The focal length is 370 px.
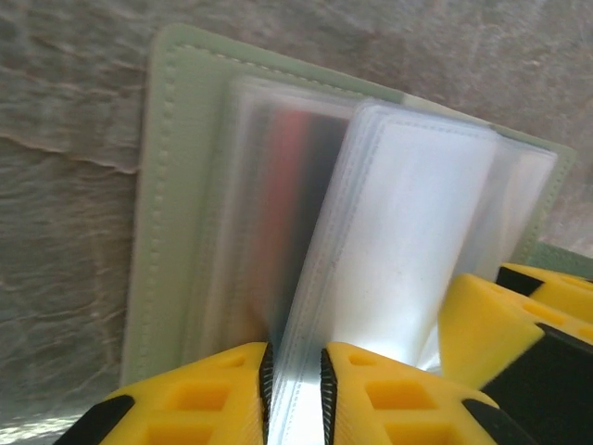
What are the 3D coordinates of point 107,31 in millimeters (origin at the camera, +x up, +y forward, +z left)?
(32, 60, 31)

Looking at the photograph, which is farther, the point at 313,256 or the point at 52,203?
the point at 313,256

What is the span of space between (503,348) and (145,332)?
90 mm

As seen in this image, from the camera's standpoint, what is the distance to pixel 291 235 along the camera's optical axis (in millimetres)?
94

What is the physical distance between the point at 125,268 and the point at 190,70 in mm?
42

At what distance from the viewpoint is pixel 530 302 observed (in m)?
0.107

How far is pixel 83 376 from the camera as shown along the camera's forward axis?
0.081 m

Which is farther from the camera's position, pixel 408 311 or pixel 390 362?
pixel 408 311

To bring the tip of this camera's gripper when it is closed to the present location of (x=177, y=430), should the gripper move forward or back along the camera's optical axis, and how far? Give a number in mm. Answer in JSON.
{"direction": "back", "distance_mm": 36}

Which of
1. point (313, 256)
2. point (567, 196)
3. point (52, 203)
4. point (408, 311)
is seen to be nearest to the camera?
point (52, 203)

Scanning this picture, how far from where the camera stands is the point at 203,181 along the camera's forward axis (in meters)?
0.078

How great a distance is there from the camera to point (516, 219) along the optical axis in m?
0.147

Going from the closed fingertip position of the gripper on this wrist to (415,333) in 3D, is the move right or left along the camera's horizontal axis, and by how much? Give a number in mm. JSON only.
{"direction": "right", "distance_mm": 40}

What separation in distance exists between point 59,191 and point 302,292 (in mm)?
57

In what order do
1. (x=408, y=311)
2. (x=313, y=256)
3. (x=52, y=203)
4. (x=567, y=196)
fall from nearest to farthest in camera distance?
(x=52, y=203) → (x=313, y=256) → (x=408, y=311) → (x=567, y=196)

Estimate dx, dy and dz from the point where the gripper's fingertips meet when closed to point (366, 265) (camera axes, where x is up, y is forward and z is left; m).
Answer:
(0.024, 0.002, -0.018)

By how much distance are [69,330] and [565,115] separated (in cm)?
18.2

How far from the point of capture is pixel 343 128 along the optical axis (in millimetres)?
90

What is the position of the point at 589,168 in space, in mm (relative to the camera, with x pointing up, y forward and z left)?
(26, 173, -143)

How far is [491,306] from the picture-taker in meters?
0.103

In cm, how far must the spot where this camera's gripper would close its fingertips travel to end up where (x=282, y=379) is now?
0.9

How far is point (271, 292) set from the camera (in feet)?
0.320

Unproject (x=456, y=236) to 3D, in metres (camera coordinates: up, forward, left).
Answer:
(-0.004, 0.113, -0.051)

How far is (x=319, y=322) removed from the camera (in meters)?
0.094

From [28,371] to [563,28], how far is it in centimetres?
18.0

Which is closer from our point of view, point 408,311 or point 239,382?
point 239,382

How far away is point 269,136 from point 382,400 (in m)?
0.059
